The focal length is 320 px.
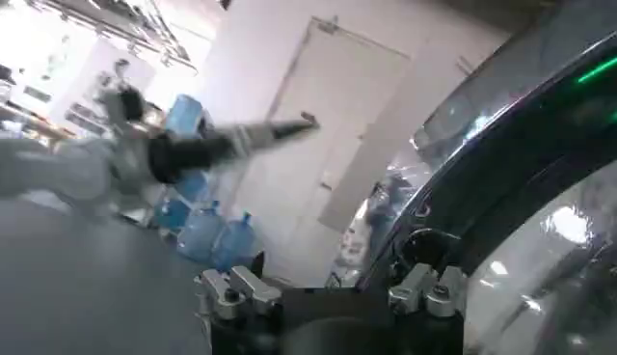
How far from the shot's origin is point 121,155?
373 mm
